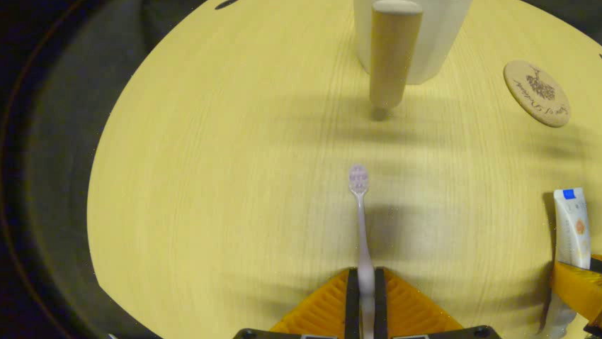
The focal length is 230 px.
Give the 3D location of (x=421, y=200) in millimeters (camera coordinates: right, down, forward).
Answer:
(77, 23, 128)

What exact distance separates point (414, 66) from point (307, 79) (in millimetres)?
91

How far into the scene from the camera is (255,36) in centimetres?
23.4

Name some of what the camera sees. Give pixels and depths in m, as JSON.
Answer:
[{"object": "desktop", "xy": [204, 167], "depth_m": 0.187}, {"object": "cup", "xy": [413, 22], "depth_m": 0.066}, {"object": "toothbrush", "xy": [360, 224], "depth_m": 0.134}]

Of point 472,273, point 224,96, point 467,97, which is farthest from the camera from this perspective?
point 224,96

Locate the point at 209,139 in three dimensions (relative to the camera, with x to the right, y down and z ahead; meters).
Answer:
(-0.085, -0.031, 0.194)

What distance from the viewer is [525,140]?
0.364ft

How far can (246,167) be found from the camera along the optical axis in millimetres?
174

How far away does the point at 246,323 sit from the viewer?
0.453 ft

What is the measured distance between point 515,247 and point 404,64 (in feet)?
0.520

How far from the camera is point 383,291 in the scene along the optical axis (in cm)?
9.8

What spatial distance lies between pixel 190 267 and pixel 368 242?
15.5 centimetres

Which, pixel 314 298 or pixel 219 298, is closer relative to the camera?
pixel 314 298

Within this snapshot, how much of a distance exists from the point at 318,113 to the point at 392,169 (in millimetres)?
75

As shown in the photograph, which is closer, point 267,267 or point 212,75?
point 267,267

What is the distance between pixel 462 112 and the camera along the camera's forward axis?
0.136 m

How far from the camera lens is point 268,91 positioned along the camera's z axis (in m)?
0.191

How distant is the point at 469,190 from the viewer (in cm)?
11.9
